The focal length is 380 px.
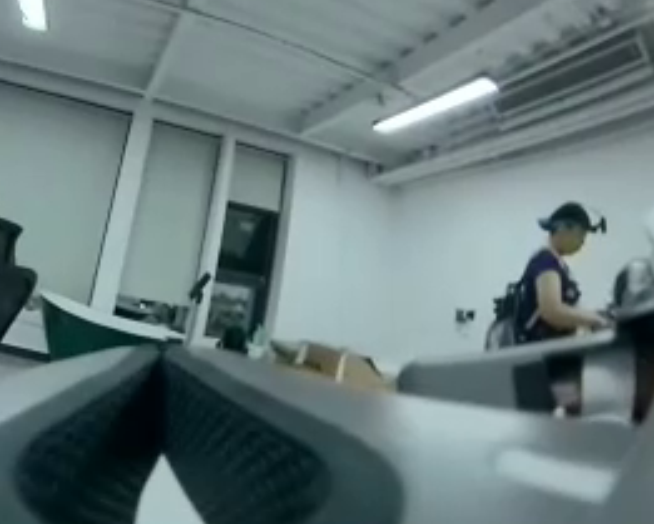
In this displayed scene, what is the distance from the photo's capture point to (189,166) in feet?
11.70

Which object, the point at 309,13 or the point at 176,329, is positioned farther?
the point at 176,329

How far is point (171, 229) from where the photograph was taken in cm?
348.1

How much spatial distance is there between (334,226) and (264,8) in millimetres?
2637

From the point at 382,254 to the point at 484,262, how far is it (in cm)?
125.3

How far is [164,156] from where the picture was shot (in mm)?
3394

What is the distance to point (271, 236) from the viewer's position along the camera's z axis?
421.9 centimetres

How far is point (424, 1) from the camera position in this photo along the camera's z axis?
85.52 inches

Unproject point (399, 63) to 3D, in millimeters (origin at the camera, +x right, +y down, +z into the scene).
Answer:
(656, -1474, 2862)

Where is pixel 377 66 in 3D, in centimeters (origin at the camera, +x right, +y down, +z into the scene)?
(49.3, -151.6, 295.0)

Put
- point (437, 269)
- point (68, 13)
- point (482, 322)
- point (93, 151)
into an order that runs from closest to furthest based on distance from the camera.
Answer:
point (68, 13) < point (93, 151) < point (482, 322) < point (437, 269)

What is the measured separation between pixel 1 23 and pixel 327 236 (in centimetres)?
393.7

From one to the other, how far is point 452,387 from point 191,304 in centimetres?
375.8

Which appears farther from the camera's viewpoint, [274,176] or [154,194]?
[274,176]

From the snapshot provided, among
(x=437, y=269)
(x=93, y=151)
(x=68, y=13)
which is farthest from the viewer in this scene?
(x=437, y=269)

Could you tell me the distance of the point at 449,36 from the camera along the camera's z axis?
2.46 metres

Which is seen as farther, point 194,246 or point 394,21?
point 194,246

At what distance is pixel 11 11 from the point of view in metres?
1.75

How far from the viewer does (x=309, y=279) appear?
4241 mm

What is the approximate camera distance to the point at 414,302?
460.2cm

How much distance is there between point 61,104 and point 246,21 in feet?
6.62

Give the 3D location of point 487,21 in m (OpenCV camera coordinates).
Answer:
(1.127, -1.389, 2.218)

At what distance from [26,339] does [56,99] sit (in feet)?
7.64
